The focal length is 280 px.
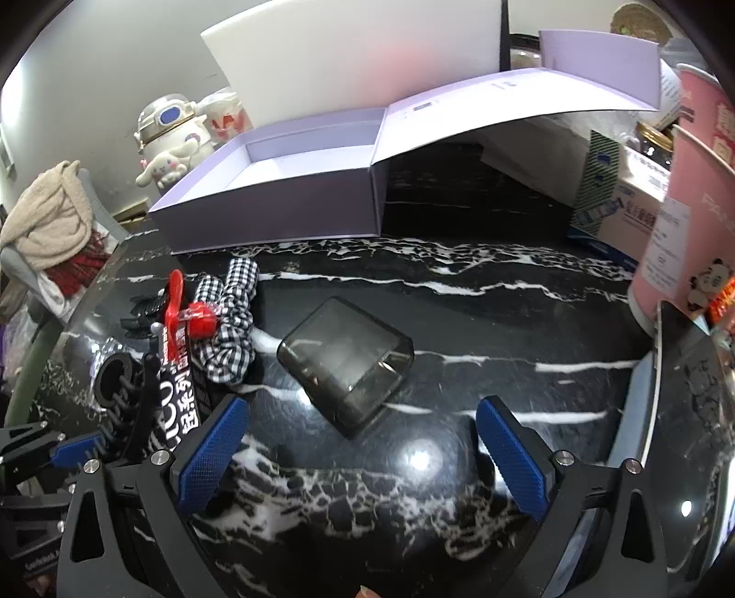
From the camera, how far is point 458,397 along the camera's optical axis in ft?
0.42

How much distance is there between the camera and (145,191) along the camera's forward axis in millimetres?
698

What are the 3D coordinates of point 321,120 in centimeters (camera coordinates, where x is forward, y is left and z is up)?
(31.6, 5.5, 26.2)

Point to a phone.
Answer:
[689,391]

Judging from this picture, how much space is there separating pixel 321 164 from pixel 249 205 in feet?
0.52

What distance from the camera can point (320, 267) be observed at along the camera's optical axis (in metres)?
0.20

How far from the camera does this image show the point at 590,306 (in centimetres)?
14.4

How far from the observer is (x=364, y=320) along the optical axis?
118 mm

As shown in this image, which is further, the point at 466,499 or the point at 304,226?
the point at 304,226

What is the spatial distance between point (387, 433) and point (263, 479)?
6.4 cm

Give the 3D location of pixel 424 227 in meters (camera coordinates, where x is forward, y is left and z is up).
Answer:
(0.211, -0.048, 0.068)

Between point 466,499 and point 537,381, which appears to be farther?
point 537,381

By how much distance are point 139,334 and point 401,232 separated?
0.22 metres

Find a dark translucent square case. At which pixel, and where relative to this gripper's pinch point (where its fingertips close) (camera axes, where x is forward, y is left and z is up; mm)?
(345, 364), offset (-22, 8, 17)

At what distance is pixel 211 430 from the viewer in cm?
8.1

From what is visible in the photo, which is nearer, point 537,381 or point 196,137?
point 537,381

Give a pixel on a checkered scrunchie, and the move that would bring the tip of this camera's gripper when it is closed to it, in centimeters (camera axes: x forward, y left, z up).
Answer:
(234, 322), offset (1.7, 7.2, 3.2)

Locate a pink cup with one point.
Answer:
(689, 207)

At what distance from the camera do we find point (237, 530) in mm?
96

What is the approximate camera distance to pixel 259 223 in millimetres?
211

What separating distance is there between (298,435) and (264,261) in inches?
5.48
